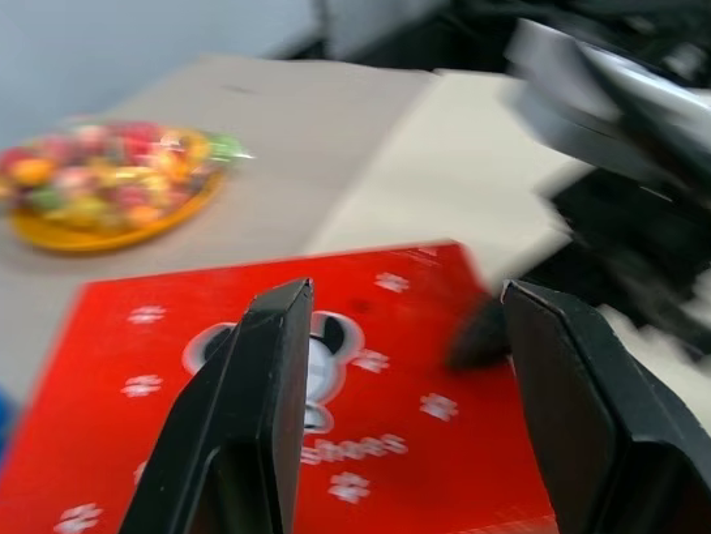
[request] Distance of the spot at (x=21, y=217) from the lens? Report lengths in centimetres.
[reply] Around 48.0 centimeters
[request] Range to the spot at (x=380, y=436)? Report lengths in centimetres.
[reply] Around 18.8 centimeters
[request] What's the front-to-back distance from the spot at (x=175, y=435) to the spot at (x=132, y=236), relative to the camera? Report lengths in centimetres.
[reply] Around 37.2 centimeters
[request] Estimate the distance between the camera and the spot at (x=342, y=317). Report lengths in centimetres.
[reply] Around 24.1 centimeters
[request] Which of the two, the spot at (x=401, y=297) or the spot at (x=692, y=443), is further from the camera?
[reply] The spot at (x=401, y=297)
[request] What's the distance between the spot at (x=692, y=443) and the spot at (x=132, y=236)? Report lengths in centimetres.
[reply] Around 44.0 centimeters
